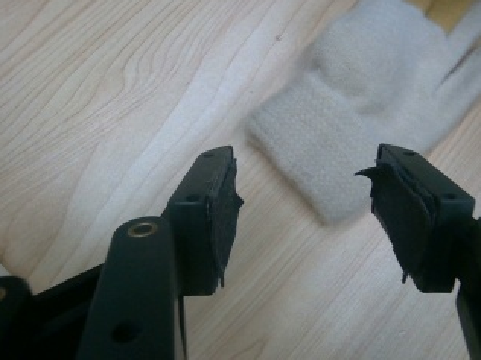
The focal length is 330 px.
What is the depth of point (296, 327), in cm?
16.4
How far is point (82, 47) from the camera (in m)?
0.191
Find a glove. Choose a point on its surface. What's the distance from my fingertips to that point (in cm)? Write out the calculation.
Where the fingertips would meet: pixel (311, 199), depth ≈ 11.4 cm
Glove: pixel (388, 85), depth ≈ 18.7 cm
Forward = object depth - fingertip depth = 18.7 - 11.4 = 7.3 cm
Right of the fingertips ≈ 5.0 cm
Down from the fingertips ≈ -6.0 cm
Distance = √(forward² + right² + down²) = √(7.3² + 5.0² + (-6.0)²) = 10.7 cm
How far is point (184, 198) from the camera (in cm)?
8.0
